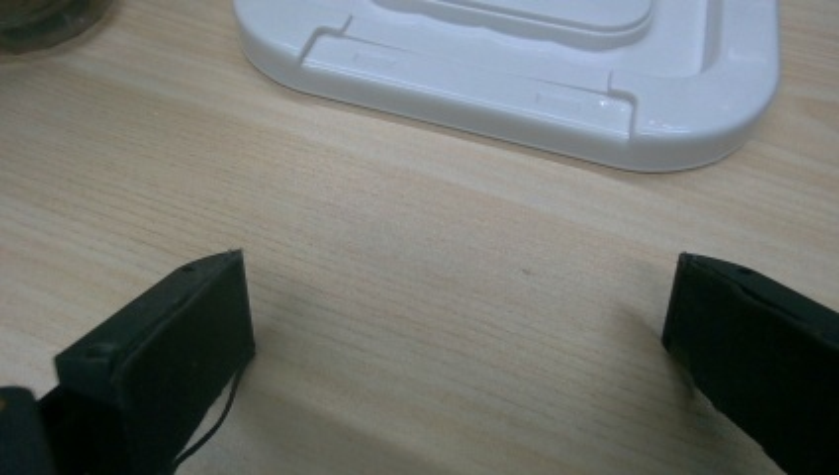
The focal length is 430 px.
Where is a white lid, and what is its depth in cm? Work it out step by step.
Position in the image: (594, 109)
Edge pixels: (287, 86), (776, 86)
Span in pixels = 776 − 287 = 489 px
True span ≈ 13.8 cm
Depth = focal length × true span ÷ span in pixels = 430 × 13.8 ÷ 489 = 12.1 cm
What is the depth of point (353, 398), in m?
0.09
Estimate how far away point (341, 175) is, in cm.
11.7
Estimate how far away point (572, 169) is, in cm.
11.8
